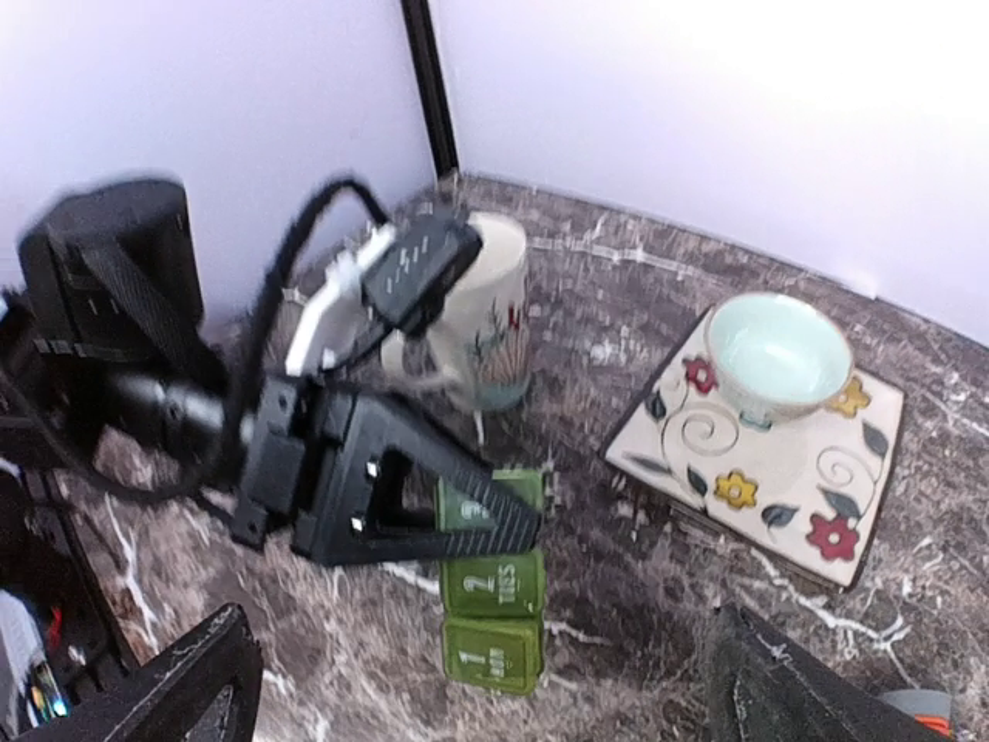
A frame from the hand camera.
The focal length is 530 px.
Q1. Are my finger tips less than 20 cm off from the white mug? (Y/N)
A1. N

